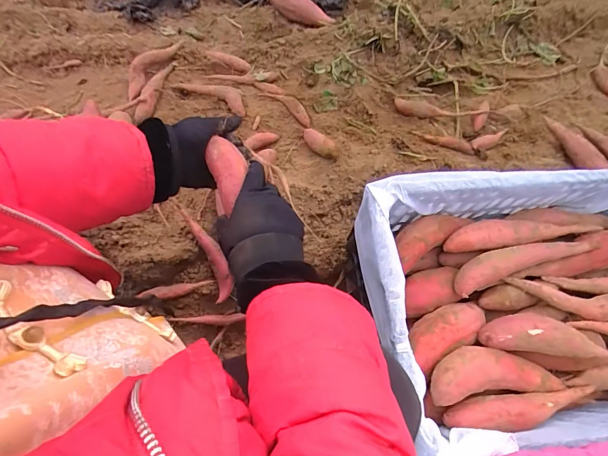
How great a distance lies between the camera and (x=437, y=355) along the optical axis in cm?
45.7

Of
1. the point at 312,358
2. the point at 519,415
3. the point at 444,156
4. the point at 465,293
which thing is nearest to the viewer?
the point at 312,358

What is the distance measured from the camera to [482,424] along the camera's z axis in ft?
1.369

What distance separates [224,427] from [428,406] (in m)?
0.399

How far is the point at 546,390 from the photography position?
452mm

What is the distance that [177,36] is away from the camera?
2.908ft

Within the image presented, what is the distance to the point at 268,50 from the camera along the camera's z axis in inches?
34.57

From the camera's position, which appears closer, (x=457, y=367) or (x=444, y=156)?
(x=457, y=367)

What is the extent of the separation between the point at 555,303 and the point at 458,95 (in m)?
0.537

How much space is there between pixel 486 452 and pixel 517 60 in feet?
3.073

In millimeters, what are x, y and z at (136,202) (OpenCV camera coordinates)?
(-185, -28, 378)

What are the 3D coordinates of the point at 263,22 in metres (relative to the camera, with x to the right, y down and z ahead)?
(-0.115, -0.578, 0.967)

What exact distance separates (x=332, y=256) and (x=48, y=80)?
770 mm

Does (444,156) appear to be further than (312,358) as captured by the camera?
Yes

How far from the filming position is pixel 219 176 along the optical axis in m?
0.410

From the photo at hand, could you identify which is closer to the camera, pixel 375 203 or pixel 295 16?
pixel 375 203

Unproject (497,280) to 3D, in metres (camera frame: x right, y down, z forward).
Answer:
(0.284, 0.077, 0.505)

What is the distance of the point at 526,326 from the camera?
1.497ft

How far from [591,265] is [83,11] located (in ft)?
4.106

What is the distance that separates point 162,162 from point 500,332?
1.586 feet

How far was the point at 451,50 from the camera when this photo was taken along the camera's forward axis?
85.4cm

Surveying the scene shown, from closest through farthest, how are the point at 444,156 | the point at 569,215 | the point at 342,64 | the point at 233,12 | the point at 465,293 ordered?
the point at 465,293, the point at 569,215, the point at 444,156, the point at 342,64, the point at 233,12

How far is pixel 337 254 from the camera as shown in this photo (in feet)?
2.245
